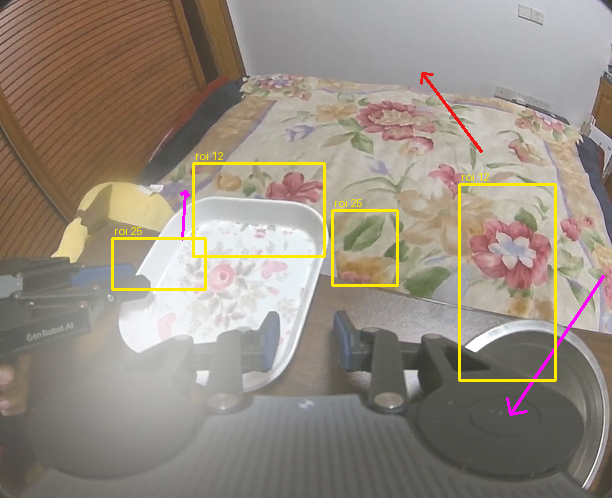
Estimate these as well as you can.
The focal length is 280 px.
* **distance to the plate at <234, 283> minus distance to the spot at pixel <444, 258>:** -28.5 cm
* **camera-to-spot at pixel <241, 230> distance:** 22.9 cm
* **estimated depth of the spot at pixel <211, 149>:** 75.9 cm
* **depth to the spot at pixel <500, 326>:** 11.6 cm
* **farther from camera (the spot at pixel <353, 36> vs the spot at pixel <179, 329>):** the spot at pixel <353, 36>
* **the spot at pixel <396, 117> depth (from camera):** 79.8 cm
